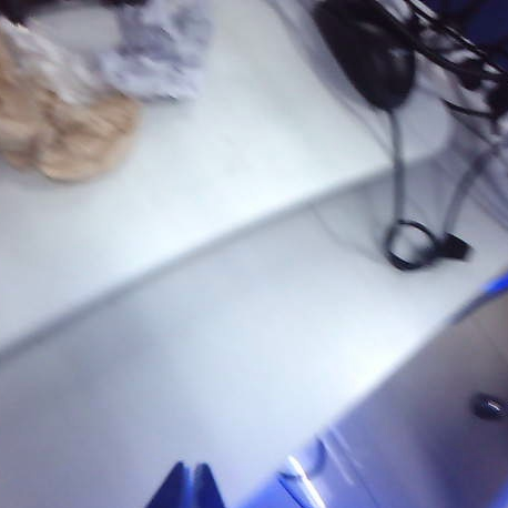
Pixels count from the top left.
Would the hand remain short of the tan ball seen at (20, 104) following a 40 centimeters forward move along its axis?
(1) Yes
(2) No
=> (2)
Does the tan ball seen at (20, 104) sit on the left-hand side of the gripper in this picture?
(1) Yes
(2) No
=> (1)
